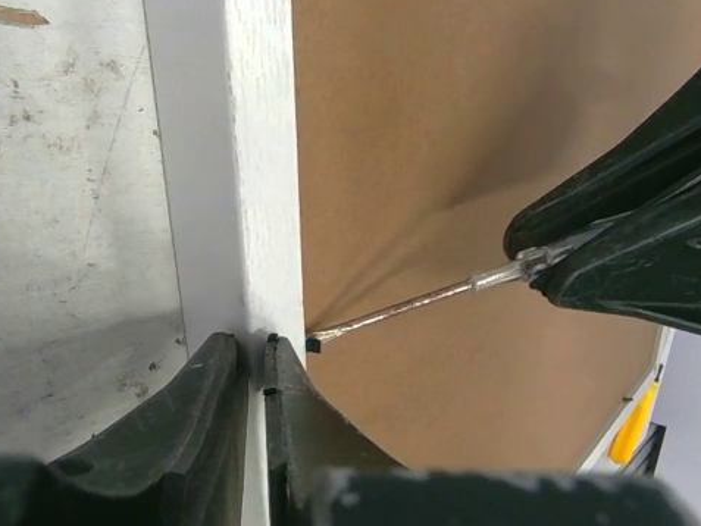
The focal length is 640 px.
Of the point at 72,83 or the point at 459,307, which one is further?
the point at 459,307

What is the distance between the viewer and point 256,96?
0.13 meters

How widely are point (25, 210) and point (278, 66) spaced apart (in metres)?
0.06

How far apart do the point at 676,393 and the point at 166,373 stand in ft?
2.49

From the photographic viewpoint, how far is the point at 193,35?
12.3 cm

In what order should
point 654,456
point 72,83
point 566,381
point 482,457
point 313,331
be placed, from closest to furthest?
point 72,83, point 313,331, point 482,457, point 566,381, point 654,456

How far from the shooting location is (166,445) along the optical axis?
7.9cm

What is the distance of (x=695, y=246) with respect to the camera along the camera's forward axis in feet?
0.58

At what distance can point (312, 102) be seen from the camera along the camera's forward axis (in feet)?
0.50

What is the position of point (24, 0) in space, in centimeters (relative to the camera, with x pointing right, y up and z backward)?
(-5.9, 4.7, -10.8)

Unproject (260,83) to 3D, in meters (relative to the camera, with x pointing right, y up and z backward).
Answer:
(-0.018, 0.036, -0.128)

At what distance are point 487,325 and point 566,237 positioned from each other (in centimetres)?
8.5

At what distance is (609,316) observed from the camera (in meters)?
0.41

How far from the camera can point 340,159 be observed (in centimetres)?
16.4

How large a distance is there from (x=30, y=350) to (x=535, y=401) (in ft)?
0.89

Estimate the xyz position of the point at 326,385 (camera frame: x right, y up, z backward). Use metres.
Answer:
(-0.007, -0.036, -0.184)

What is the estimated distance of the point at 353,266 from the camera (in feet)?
0.59

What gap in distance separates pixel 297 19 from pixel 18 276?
0.266 feet

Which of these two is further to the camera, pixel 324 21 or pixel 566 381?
pixel 566 381

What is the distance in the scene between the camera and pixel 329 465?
0.08 metres

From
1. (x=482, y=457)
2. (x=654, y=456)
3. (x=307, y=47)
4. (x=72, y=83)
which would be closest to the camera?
(x=72, y=83)

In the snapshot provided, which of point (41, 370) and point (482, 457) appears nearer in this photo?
point (41, 370)

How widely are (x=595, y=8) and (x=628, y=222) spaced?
0.14 m
